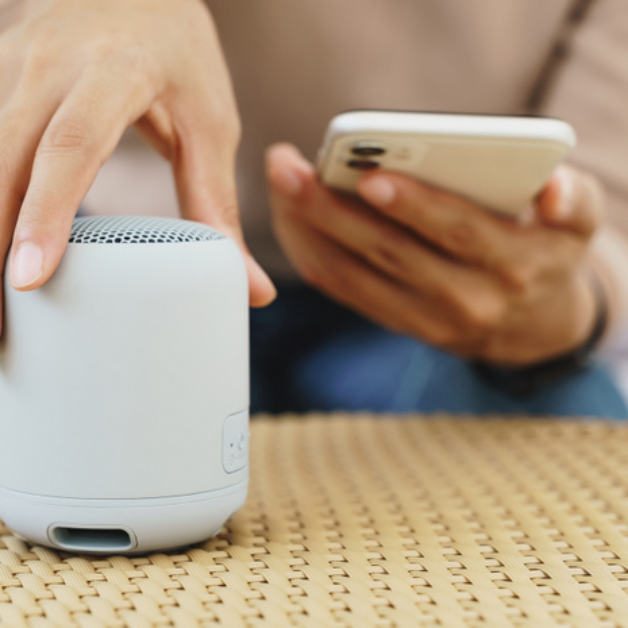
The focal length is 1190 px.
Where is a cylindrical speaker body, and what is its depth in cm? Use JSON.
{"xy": [124, 390], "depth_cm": 32.1}
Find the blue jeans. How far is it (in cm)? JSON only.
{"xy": [374, 372], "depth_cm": 66.1}
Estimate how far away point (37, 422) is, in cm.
32.7
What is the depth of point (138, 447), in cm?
32.5
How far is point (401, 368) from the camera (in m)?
0.65
